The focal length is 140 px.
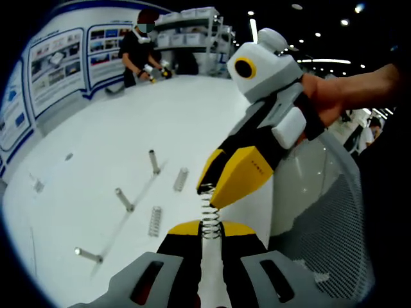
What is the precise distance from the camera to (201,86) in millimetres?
976

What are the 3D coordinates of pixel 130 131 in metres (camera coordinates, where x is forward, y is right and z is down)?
(0.403, -0.260, -0.088)

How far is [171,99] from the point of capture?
2.191 ft

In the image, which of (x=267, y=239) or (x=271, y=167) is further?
(x=267, y=239)

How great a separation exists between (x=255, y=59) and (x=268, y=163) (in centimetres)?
10.2

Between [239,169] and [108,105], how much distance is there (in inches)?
34.90

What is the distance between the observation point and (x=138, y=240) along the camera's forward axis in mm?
167

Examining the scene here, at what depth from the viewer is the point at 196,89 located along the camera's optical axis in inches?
33.96

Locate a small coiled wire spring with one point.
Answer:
(206, 208)

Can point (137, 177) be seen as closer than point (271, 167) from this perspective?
No

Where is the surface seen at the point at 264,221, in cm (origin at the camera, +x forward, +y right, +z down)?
(20.9, 10.1, 11.5)

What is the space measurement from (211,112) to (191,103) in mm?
139

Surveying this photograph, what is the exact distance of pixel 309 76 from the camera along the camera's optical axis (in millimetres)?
104

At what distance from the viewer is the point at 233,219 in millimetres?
213

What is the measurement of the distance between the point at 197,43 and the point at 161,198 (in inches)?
100.00

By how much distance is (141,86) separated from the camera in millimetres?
984

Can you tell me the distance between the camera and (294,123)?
83 mm

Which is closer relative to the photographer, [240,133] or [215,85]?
[240,133]
